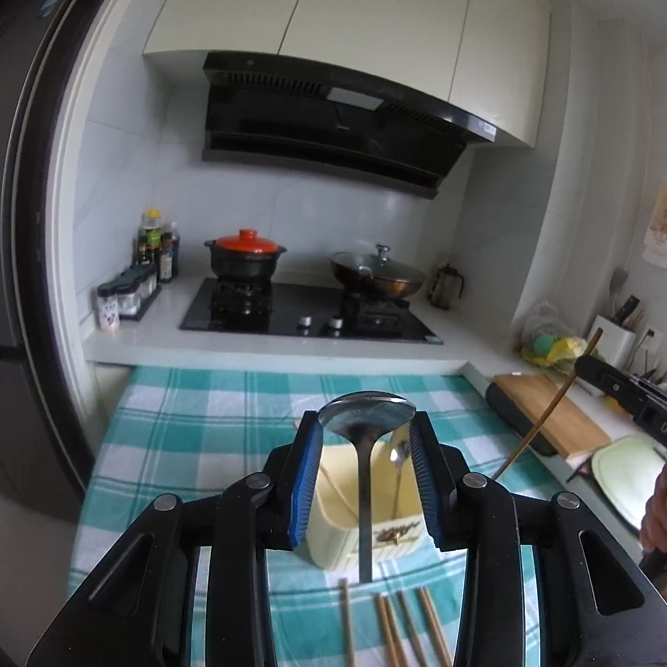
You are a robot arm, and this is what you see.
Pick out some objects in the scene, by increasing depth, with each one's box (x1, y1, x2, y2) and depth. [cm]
1. cream plastic container: [306, 441, 427, 571]; 29.8 cm
2. metal spoon: [389, 428, 410, 520]; 42.0 cm
3. wooden cutting board: [493, 375, 611, 459]; 61.2 cm
4. black range hood: [203, 51, 498, 198]; 78.7 cm
5. black pot: [205, 240, 286, 283]; 81.9 cm
6. black pot: [330, 244, 425, 300]; 88.8 cm
7. black gas stove: [181, 278, 442, 344]; 89.1 cm

